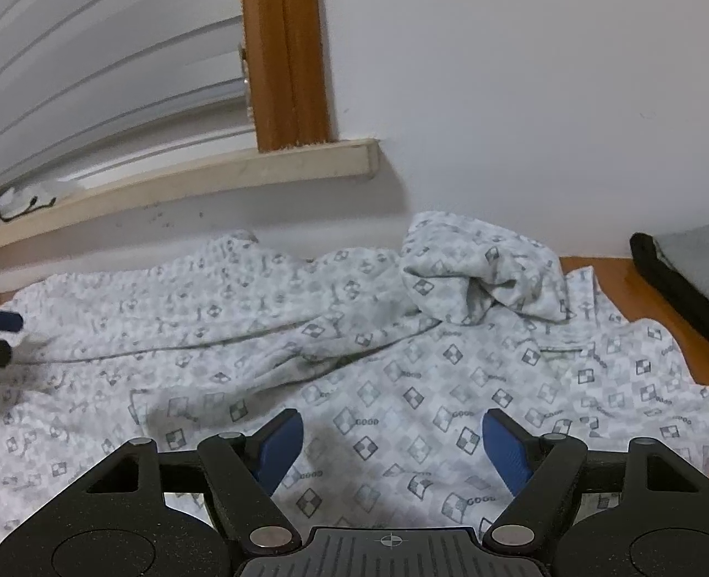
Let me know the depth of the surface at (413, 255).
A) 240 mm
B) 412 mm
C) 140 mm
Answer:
A
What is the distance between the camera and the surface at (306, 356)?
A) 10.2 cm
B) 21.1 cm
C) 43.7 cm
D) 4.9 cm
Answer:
B
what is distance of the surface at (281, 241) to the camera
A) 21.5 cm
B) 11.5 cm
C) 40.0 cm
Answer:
C
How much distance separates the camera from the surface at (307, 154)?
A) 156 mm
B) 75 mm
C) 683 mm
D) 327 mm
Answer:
D
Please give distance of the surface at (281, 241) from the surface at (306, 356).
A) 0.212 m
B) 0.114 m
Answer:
A
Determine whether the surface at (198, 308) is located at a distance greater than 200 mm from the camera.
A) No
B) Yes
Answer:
B
